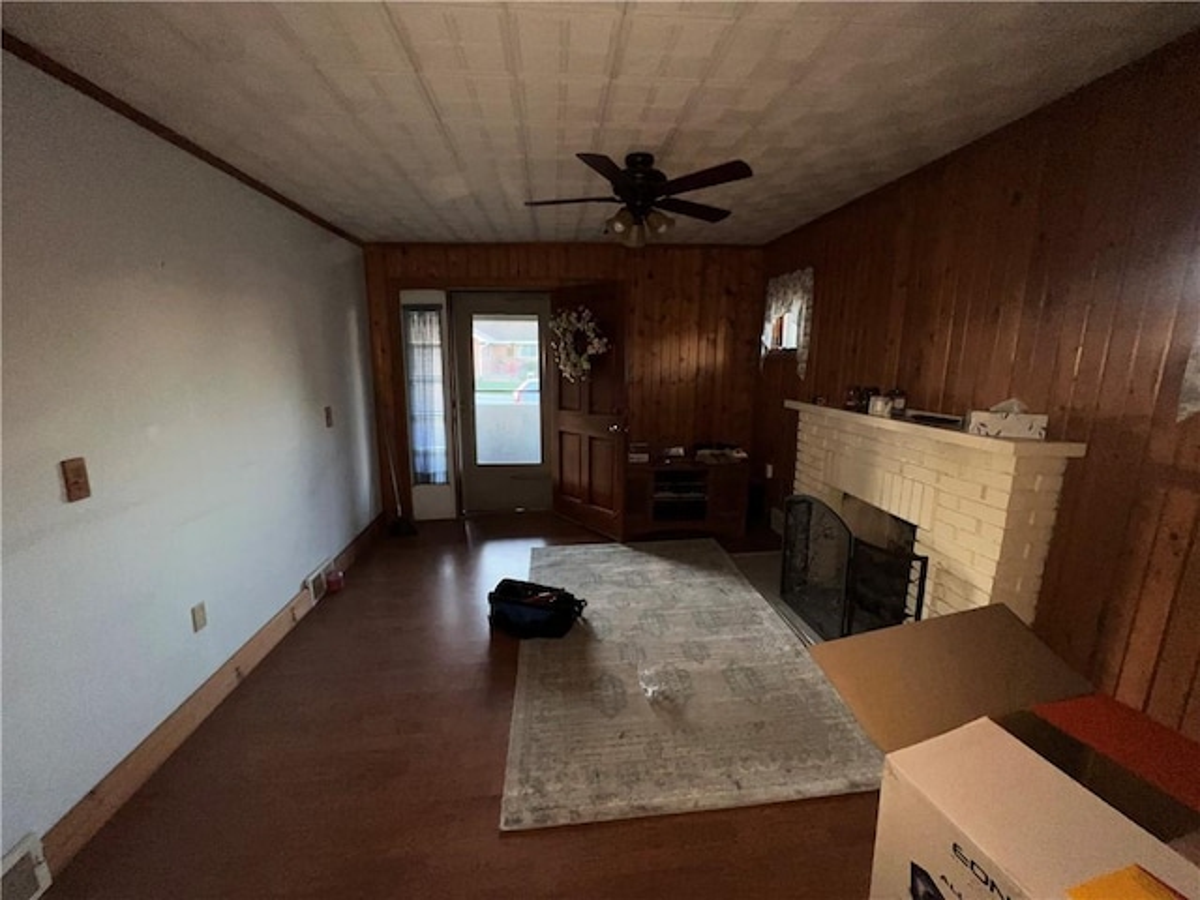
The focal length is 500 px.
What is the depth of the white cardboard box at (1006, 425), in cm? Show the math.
Endpoints: (966, 423), (1047, 427)
True size ≈ 29.7 cm
Apparent size = √((1047 - 966)² + (427 - 423)²) = 81 px
Depth = focal length · true size / apparent size = 500 · 29.7 / 81 = 183.3 cm
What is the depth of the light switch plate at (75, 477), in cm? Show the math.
Endpoints: (72, 457), (79, 501)
True size ≈ 13.7 cm
Apparent size = √((79 - 72)² + (501 - 457)²) = 45 px
Depth = focal length · true size / apparent size = 500 · 13.7 / 45 = 152.2 cm
